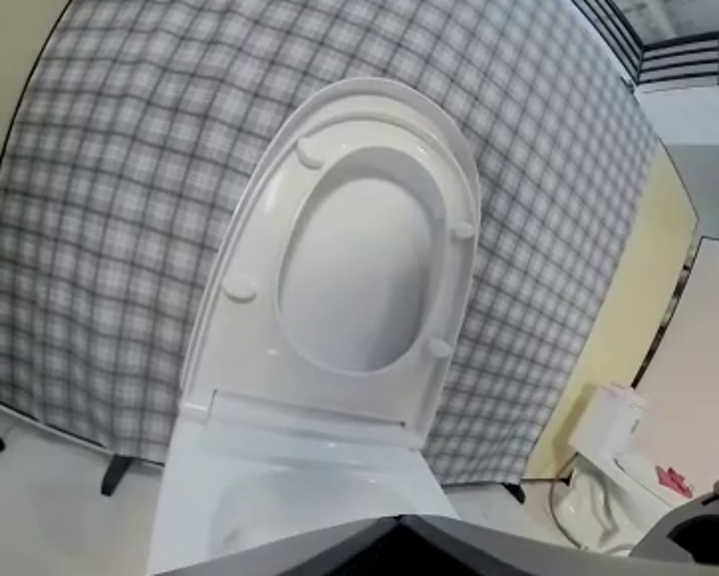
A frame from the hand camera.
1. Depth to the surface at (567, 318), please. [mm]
935mm
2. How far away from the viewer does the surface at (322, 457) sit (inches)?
13.8in
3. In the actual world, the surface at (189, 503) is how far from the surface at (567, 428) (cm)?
147.9cm
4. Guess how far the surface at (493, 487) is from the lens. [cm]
105.3cm
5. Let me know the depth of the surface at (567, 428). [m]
1.084m
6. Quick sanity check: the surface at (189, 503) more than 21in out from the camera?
no
